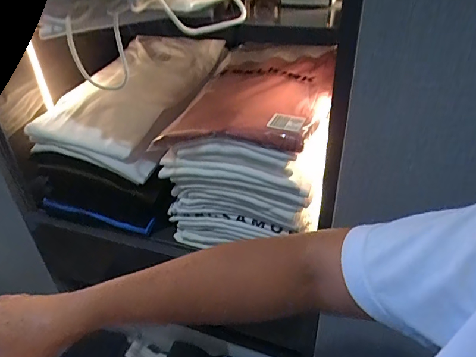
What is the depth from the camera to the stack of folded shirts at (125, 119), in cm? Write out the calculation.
Edges: (224, 40), (134, 183)
True size parallel to the image plane ≈ 29.8 cm
Size in pixels = sqrt((224 - 134)^2 + (183 - 40)^2) = 169 px
Focal length ≈ 380 px
Depth = focal length * true size / size in pixels = 380 * 29.8 / 169 = 67.0 cm
